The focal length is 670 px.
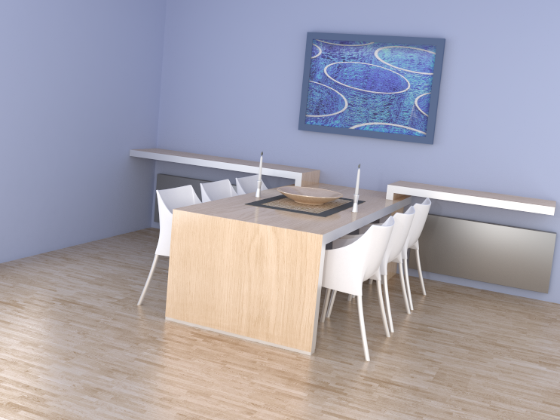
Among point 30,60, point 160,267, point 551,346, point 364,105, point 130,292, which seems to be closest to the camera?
point 551,346

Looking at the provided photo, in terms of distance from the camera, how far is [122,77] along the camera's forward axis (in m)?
6.25

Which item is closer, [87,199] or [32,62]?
[32,62]

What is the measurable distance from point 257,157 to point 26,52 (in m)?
2.33

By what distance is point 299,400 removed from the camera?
11.0ft

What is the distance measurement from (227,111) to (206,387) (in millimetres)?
3698

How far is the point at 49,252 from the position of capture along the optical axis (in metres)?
5.69

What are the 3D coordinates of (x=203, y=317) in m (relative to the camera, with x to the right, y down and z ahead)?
(-0.47, 0.66, 4.19)

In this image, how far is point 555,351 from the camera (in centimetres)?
440

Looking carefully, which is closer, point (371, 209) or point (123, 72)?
point (371, 209)

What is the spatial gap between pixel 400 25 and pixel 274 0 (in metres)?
1.25

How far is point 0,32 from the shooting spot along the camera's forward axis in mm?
4855

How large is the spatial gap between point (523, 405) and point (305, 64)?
3.65m

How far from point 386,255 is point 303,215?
618 millimetres

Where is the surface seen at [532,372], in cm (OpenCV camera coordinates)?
(149, 96, 398)

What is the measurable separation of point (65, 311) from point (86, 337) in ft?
1.55

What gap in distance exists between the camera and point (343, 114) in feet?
19.8

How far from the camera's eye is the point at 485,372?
392 cm

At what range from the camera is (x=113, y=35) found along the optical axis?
237 inches

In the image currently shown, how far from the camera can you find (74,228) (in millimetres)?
5966

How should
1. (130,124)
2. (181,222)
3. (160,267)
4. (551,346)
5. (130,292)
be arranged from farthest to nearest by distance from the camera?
1. (130,124)
2. (160,267)
3. (130,292)
4. (551,346)
5. (181,222)

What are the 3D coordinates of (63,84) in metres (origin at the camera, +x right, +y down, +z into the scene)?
(-1.81, -1.05, 5.54)

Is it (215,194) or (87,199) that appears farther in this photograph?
(87,199)
